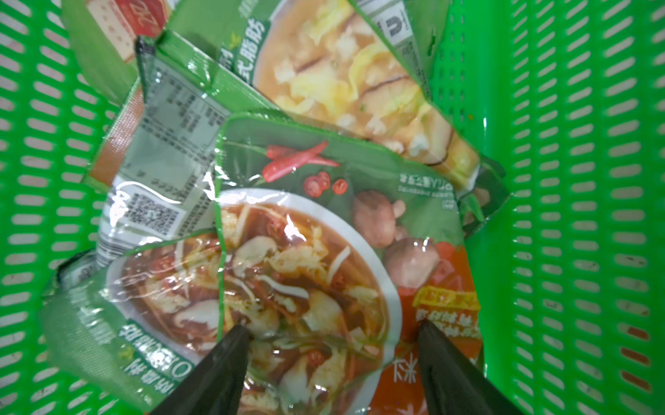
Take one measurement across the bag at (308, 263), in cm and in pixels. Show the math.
True span ≈ 8.2 cm
Edges: (223, 266), (467, 260)
Apparent span = √((467 − 223)² + (266 − 260)²) = 244 px
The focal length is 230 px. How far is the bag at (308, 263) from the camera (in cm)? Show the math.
Depth = focal length × true span ÷ apparent span = 230 × 8.2 ÷ 244 = 7.7 cm
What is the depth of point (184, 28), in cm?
7.9
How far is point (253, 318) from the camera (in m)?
0.078
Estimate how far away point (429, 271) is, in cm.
7.7
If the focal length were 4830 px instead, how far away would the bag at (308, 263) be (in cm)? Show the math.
Depth = focal length × true span ÷ apparent span = 4830 × 8.2 ÷ 244 = 162.3 cm
